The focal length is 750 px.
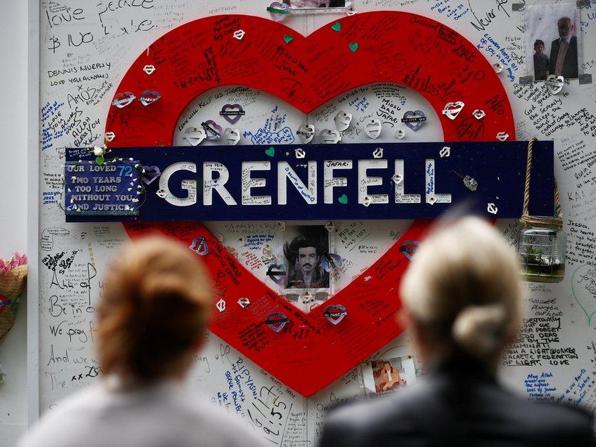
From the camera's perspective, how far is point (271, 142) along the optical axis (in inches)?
173

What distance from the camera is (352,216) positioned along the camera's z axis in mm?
4272

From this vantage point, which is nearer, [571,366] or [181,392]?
[181,392]

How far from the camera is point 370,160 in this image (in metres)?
4.29

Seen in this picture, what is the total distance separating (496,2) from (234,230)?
2.01m

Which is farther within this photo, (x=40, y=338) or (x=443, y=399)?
(x=40, y=338)

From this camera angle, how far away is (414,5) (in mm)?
4341

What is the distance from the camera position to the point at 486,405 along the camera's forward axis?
1.61 metres

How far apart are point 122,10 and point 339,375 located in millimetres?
2512

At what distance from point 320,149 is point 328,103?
0.94ft

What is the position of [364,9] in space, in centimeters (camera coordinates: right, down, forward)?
(39, -125, 435)

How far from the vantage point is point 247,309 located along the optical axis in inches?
171

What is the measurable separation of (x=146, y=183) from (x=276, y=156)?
79 cm

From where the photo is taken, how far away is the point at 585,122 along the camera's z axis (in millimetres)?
4247

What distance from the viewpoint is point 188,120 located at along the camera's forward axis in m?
4.46

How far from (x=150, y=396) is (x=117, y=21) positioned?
10.7 feet

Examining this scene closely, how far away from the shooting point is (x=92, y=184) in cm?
439

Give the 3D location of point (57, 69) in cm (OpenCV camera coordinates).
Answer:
(-146, -93, 452)

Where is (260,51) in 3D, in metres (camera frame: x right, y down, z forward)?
(-0.22, -1.00, 4.37)

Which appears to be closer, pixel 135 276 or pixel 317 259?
pixel 135 276

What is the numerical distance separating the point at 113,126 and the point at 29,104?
0.55 metres
